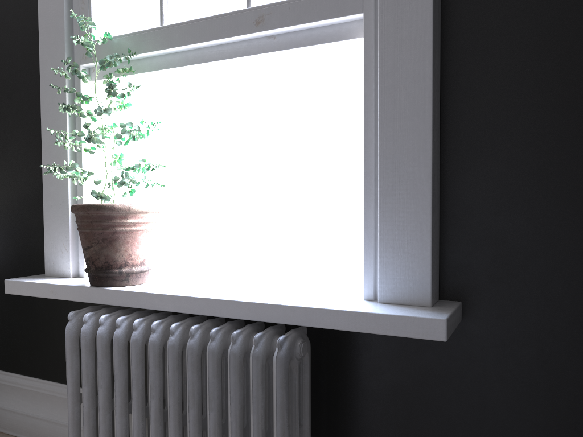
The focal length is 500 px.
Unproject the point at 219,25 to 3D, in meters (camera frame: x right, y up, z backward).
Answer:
(-0.28, 0.80, -1.98)

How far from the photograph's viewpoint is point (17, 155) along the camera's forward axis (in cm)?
272

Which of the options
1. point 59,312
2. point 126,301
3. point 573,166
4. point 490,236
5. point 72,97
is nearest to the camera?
point 573,166

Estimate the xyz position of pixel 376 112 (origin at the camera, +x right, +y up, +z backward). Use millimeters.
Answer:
(291, 400, -1738)

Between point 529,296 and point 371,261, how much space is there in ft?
1.70

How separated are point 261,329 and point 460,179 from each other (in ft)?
2.87

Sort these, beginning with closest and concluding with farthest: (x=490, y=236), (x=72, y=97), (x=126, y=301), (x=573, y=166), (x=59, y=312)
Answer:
(x=573, y=166)
(x=490, y=236)
(x=126, y=301)
(x=72, y=97)
(x=59, y=312)

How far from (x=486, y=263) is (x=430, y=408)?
1.83 ft

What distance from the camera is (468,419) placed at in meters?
1.73

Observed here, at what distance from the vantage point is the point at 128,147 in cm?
273

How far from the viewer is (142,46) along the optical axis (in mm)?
2162

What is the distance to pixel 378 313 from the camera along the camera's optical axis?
1553 millimetres

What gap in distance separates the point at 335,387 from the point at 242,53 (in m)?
1.36

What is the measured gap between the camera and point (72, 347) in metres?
2.04

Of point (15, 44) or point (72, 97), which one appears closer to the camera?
point (72, 97)

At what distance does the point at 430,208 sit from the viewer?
1622 millimetres

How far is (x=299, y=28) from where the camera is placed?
186 centimetres

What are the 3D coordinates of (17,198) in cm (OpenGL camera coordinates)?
(-148, 16, -273)

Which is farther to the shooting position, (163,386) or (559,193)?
(163,386)

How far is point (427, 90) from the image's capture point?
1.61 metres

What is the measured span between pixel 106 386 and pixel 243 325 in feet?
1.97

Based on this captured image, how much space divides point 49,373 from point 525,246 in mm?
2391
